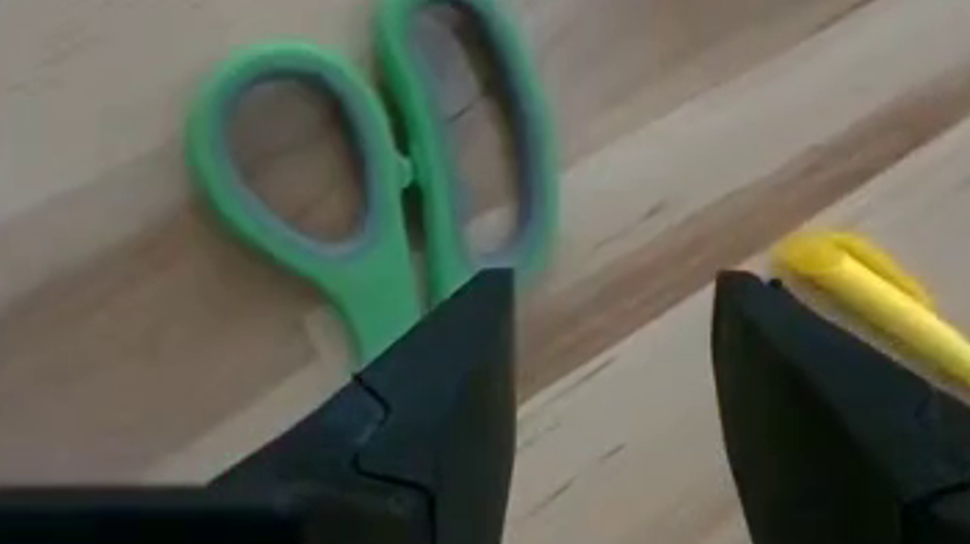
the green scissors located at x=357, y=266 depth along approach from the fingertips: 69 millimetres.
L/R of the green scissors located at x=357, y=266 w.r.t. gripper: Left.
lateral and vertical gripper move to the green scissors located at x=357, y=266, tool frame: 49 millimetres to the left, 28 millimetres down.
